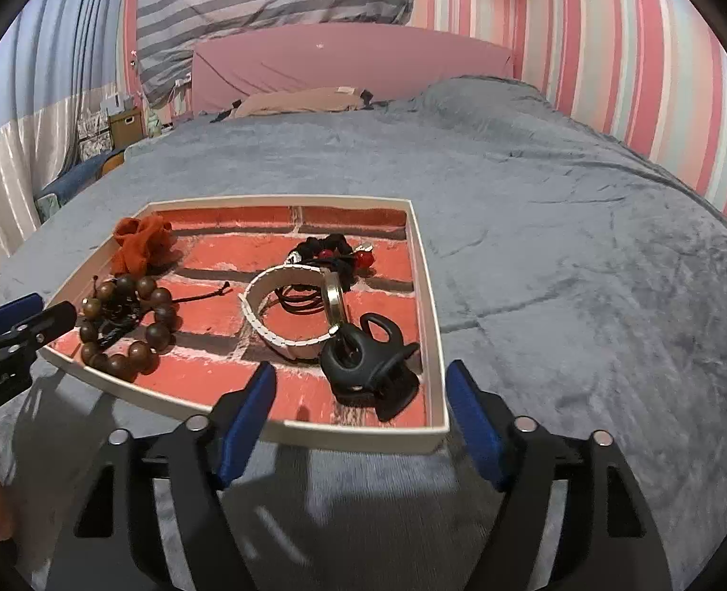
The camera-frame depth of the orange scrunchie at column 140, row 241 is 8.0 in.
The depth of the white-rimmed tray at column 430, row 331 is 6.7 in.
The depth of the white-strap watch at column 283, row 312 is 8.1 in.
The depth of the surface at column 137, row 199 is 15.7 in.
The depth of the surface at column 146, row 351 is 6.0 in.
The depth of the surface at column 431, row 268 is 10.2 in.
